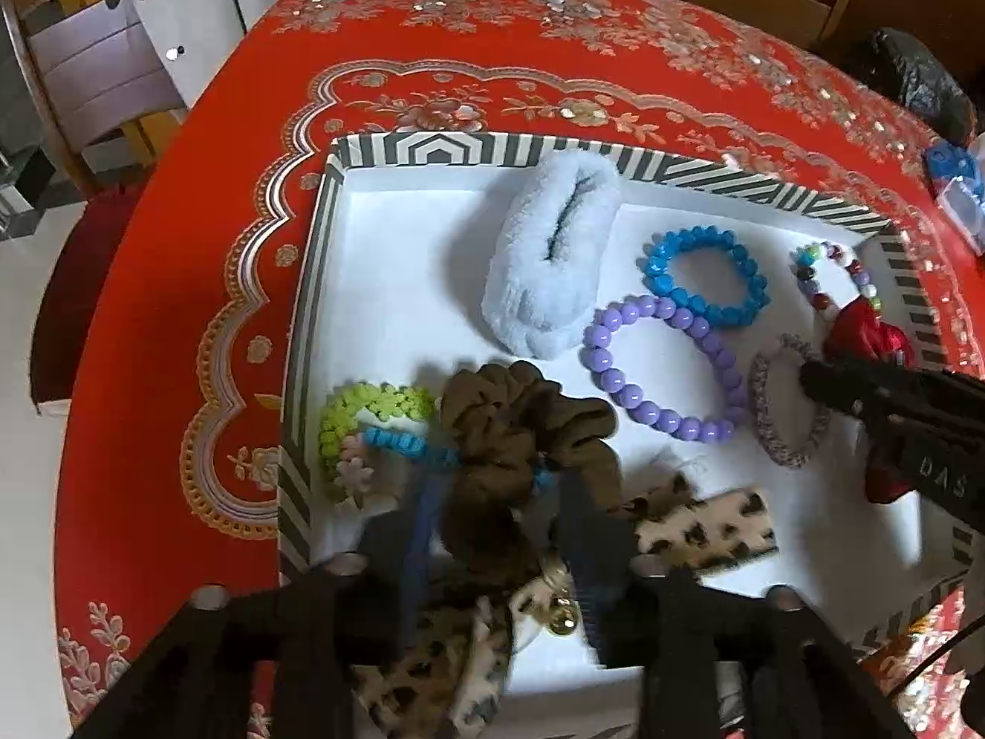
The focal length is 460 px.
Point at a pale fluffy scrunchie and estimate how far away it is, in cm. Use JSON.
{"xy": [543, 276], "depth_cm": 13.5}
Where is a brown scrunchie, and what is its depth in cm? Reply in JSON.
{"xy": [509, 417], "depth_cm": 13.7}
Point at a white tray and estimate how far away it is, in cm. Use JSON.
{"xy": [411, 209], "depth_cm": 19.2}
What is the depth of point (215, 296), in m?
0.171
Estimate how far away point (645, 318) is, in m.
0.188
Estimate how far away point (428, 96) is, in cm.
22.8
